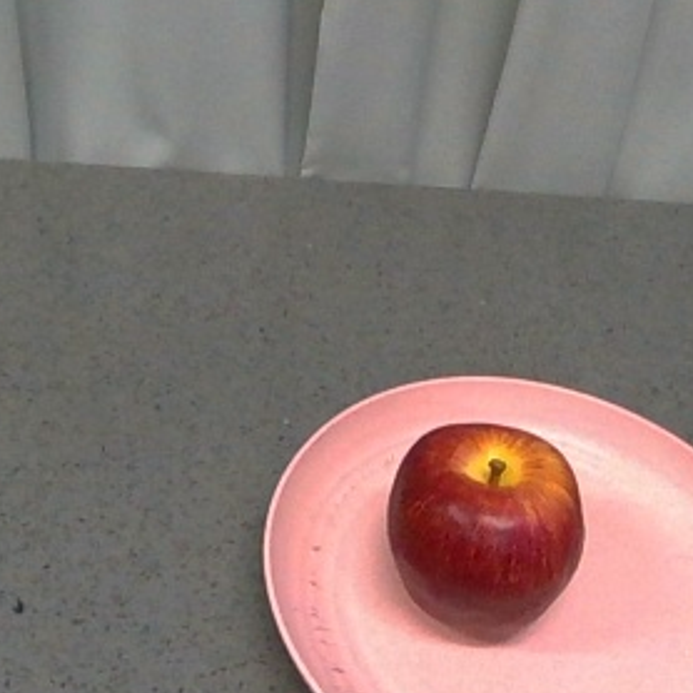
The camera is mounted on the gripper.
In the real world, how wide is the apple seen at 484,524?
7.6 cm.
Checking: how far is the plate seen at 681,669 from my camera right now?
39.7 cm.
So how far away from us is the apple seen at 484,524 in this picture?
37.2 cm.
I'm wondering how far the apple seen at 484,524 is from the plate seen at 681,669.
11.0 cm.
